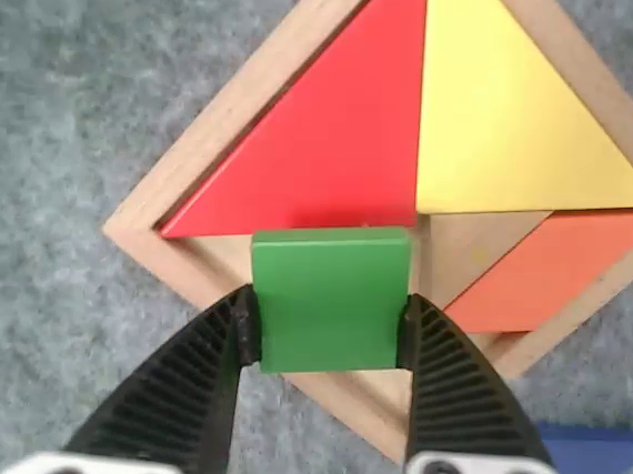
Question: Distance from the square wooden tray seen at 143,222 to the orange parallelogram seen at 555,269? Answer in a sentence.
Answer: Taking depth into account, the orange parallelogram seen at 555,269 and the square wooden tray seen at 143,222 are 11.7 centimetres apart.

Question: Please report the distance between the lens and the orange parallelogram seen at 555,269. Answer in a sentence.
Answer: The image puts the orange parallelogram seen at 555,269 at a depth of 14.7 centimetres.

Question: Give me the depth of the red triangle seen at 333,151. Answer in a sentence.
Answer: The image puts the red triangle seen at 333,151 at a depth of 13.1 centimetres.

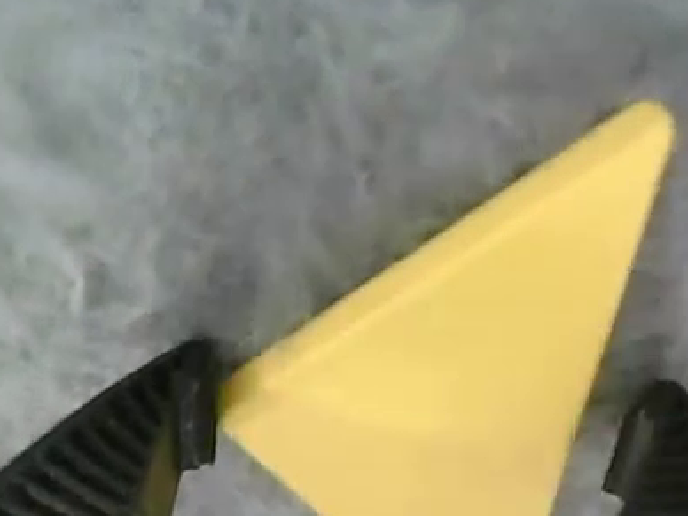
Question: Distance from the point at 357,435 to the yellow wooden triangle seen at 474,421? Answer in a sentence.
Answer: Taking depth into account, the yellow wooden triangle seen at 474,421 and the point at 357,435 are 1.7 centimetres apart.

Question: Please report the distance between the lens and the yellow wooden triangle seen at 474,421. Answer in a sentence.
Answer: The image puts the yellow wooden triangle seen at 474,421 at a depth of 11.9 centimetres.

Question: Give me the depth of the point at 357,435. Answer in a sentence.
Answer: The image puts the point at 357,435 at a depth of 11.7 centimetres.

